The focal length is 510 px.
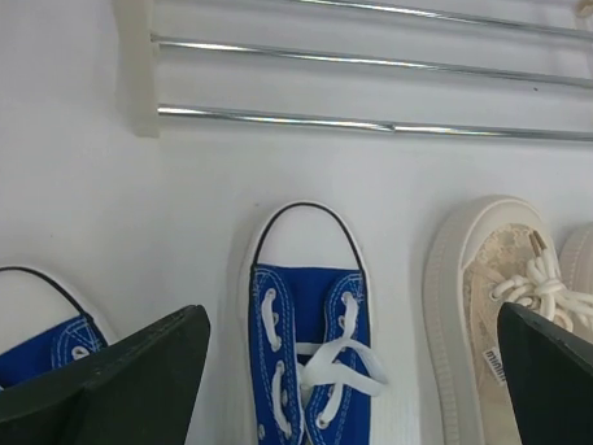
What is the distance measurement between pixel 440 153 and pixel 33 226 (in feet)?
1.03

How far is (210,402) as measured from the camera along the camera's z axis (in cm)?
32.7

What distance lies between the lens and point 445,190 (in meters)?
0.42

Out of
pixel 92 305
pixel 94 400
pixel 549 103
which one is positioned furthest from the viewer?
pixel 549 103

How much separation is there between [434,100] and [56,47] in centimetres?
30.5

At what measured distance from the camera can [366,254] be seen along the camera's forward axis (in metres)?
0.38

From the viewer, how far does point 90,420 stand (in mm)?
87

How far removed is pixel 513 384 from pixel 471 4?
469mm

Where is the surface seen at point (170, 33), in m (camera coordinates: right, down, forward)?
(-0.099, -0.151, 0.425)

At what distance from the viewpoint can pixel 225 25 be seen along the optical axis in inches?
17.21

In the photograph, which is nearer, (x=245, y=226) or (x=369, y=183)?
(x=245, y=226)

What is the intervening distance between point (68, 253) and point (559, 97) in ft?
1.48

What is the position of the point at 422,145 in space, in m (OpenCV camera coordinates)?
(0.108, -0.065, 0.430)

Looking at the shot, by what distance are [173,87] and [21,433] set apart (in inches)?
14.40

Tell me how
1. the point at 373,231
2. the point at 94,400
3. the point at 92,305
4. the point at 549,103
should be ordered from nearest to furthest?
1. the point at 94,400
2. the point at 92,305
3. the point at 373,231
4. the point at 549,103

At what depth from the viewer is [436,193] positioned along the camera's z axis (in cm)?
41.4

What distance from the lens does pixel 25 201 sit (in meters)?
0.36

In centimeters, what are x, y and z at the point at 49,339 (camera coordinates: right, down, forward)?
(-13.3, 6.4, 28.5)

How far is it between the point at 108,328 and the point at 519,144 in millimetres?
372

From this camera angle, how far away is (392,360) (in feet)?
1.17

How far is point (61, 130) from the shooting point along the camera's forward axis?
0.38m

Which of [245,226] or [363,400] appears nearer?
[363,400]

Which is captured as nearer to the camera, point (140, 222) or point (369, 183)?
point (140, 222)
